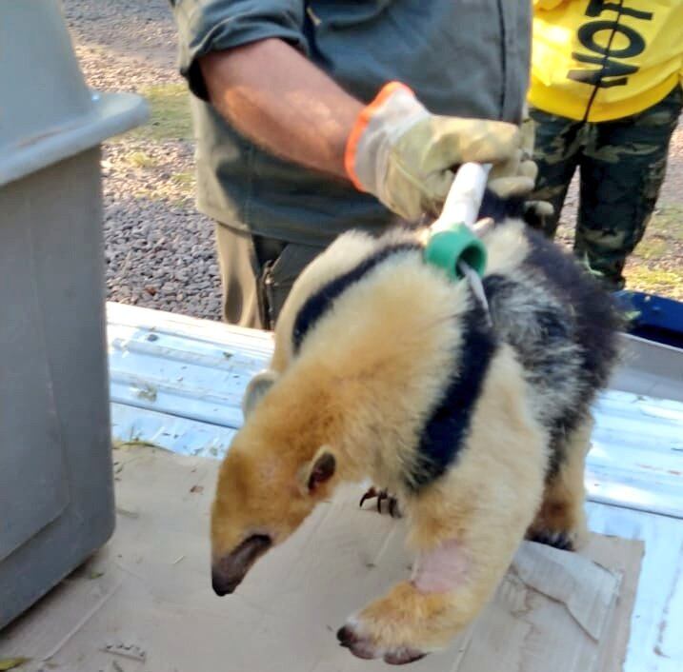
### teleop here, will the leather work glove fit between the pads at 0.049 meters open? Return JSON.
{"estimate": false}

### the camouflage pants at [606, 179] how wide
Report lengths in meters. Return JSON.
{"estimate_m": 0.31}

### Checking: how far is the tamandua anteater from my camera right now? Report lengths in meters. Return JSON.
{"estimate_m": 1.58}

